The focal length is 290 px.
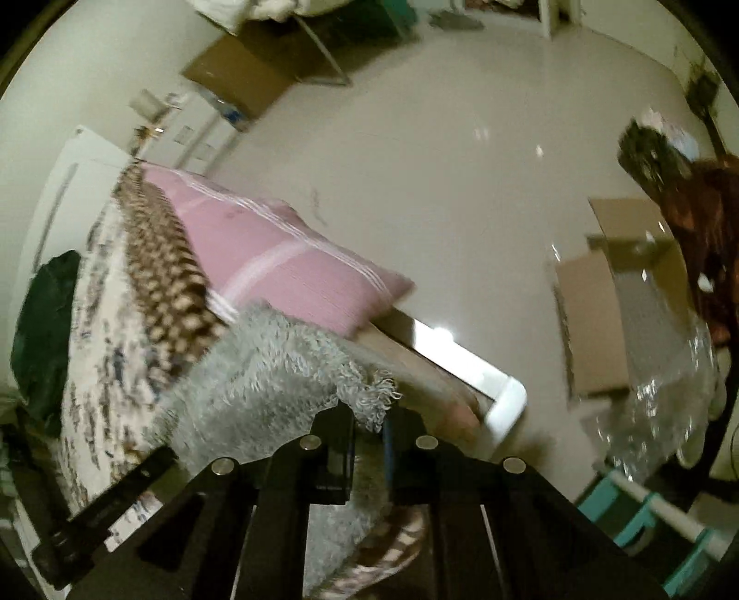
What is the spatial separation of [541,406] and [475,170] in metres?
0.64

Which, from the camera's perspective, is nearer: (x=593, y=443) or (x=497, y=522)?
(x=497, y=522)

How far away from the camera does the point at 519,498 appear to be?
5.2cm

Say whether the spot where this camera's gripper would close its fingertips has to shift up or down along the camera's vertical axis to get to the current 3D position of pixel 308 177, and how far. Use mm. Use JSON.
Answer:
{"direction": "up", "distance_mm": 525}

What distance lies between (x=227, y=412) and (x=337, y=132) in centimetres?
110.4

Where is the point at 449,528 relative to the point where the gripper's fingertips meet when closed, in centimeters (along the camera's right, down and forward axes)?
(1.6, 0.9, -8.4)

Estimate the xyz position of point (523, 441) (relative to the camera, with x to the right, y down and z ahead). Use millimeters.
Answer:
(339, 284, 520)

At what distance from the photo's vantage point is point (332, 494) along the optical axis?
0.06m

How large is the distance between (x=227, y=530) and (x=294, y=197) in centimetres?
103.9

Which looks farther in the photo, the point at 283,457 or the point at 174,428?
the point at 174,428

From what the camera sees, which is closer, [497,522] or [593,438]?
[497,522]

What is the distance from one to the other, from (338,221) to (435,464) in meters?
0.84

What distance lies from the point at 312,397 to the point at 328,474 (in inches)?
2.14

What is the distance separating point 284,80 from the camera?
3.780 feet

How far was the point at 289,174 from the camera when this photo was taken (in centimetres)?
98.6

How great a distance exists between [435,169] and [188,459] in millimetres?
853

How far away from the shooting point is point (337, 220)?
0.84 metres

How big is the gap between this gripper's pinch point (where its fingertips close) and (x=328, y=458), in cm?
5.6

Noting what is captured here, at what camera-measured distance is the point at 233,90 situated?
100.4cm

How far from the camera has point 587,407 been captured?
1.561 feet

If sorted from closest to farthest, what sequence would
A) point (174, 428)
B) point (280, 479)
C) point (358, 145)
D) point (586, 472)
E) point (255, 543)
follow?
point (255, 543)
point (280, 479)
point (174, 428)
point (586, 472)
point (358, 145)

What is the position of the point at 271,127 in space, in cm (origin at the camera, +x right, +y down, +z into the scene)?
(-48.0, -91.2, 114.5)

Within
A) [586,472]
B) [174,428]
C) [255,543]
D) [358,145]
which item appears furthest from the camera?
[358,145]

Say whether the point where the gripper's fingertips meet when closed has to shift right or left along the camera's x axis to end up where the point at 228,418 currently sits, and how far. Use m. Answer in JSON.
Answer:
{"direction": "left", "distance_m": 0.076}

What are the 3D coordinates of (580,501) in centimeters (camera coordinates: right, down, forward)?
(48.9, 43.8, 41.1)

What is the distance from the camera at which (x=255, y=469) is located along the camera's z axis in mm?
70

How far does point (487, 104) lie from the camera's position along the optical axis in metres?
0.73
